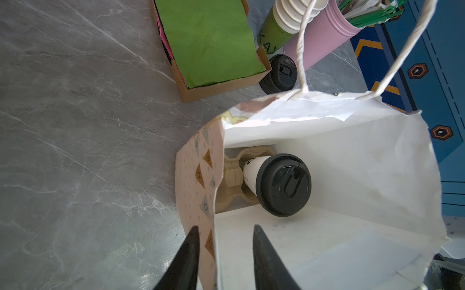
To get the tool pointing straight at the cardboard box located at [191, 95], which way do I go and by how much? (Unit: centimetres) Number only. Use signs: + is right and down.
[-7.1, -2.1]
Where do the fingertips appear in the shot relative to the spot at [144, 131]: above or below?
below
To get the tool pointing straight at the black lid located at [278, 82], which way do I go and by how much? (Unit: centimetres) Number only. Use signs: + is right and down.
[+12.3, -3.4]
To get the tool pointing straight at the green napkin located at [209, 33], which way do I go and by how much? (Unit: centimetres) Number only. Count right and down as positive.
[-3.8, -12.5]
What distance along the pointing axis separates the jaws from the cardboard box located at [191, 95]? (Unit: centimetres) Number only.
26.5
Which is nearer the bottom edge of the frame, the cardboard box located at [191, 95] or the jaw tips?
the jaw tips
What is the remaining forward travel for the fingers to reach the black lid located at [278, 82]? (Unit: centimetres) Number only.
34.6
